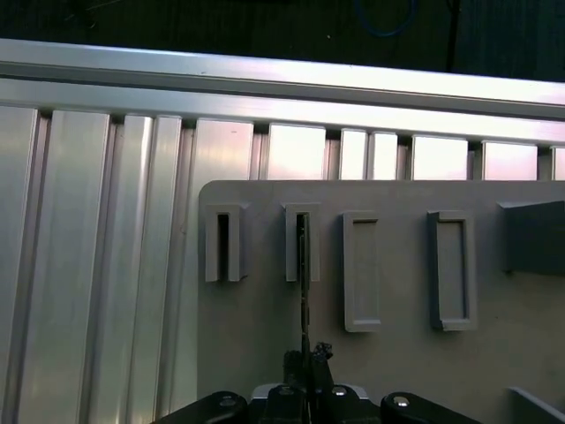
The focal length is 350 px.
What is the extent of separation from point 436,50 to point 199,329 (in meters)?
1.139

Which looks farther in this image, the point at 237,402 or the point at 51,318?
the point at 51,318

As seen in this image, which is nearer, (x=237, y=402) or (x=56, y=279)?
(x=237, y=402)

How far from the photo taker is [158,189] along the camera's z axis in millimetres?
188

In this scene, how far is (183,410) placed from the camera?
0.327ft

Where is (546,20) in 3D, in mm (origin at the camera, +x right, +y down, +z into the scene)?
(811, -599, 1060)

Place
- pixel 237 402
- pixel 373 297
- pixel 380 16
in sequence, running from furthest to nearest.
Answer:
pixel 380 16 > pixel 373 297 > pixel 237 402

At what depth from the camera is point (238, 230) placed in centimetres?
15.7

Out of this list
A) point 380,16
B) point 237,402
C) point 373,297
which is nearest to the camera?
point 237,402

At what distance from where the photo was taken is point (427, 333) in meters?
0.180

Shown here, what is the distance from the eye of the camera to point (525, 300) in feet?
0.598

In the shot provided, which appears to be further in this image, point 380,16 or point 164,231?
point 380,16

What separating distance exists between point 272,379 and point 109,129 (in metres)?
0.158

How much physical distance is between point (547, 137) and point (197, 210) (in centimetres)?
19.9

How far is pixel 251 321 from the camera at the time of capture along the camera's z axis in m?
0.179

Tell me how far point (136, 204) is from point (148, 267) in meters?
0.034

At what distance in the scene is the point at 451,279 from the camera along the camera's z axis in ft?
0.569

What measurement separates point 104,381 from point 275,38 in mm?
1043

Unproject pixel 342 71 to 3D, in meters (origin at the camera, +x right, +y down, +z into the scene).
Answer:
(0.033, -0.080, 0.192)

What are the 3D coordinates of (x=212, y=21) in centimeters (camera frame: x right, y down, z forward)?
(-20.4, -57.5, 102.3)

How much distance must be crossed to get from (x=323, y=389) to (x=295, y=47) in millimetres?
1063

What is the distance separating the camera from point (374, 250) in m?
0.173

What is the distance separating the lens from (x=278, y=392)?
0.385ft
